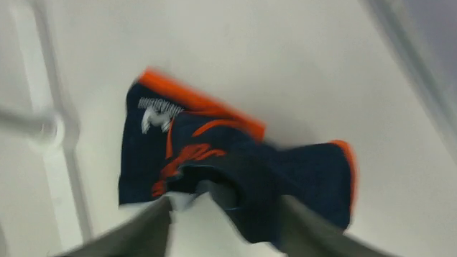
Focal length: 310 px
How far must the end effector move forward until its tips are level with the fabric @ 194,143?
A: 25.9 centimeters B: 16.1 centimeters C: 10.0 centimeters D: 6.2 centimeters
B
Side of the fabric @ 194,143 with respect to the end effector: left or right?
A: left B: right
A
